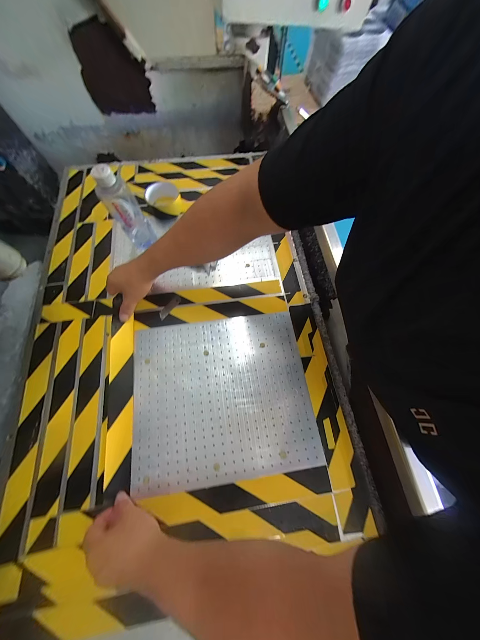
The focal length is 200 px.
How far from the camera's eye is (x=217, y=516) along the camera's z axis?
0.322 metres

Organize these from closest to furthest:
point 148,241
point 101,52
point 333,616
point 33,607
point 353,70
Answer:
point 333,616, point 33,607, point 148,241, point 101,52, point 353,70

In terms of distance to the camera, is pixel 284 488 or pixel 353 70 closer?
pixel 284 488

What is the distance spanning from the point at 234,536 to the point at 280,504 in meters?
0.084

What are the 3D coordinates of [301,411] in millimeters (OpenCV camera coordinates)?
(116, 172, 380)

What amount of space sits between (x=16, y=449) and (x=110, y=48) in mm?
965

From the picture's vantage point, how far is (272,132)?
0.632 metres

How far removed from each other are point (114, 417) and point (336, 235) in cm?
50.4

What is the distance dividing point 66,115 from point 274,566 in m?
1.182

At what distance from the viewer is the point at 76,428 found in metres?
0.361

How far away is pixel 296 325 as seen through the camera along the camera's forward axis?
17.22 inches

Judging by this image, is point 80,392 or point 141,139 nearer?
point 80,392

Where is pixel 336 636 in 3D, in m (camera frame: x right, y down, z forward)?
(0.072, 0.236, 0.150)

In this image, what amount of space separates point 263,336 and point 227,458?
0.231 meters

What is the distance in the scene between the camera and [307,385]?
1.298 ft

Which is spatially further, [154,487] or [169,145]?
[169,145]

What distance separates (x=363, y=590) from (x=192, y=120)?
1.120 m

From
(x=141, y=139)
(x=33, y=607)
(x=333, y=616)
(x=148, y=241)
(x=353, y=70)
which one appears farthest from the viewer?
(x=353, y=70)

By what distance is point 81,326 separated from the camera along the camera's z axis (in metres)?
0.425

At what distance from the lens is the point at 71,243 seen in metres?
0.500

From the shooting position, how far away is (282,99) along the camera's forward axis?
0.587 m

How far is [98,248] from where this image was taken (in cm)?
50.9

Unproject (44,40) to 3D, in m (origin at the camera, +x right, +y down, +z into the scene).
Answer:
(-0.503, -0.719, 0.521)
